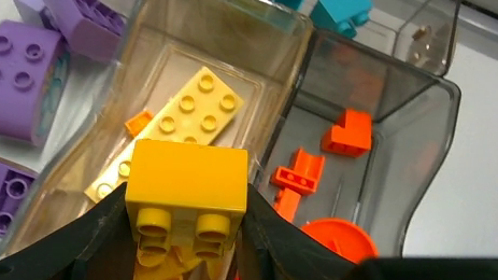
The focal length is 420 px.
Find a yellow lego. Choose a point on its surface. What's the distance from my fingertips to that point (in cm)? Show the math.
Where the fingertips would meet: at (185, 192), depth ≈ 14.9 cm
Yellow lego: at (185, 196), depth ≈ 10.9 cm
Forward = object depth - fingertip depth = 10.9 - 14.9 = -4.0 cm
Right of the fingertips ≈ 0.2 cm
Down from the fingertips ≈ -0.3 cm
Total distance = sqrt(forward^2 + right^2 + down^2) = sqrt((-4.0)^2 + 0.2^2 + (-0.3)^2) = 4.0 cm
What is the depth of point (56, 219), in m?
0.192
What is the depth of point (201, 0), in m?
0.221
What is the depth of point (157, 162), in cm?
11.3
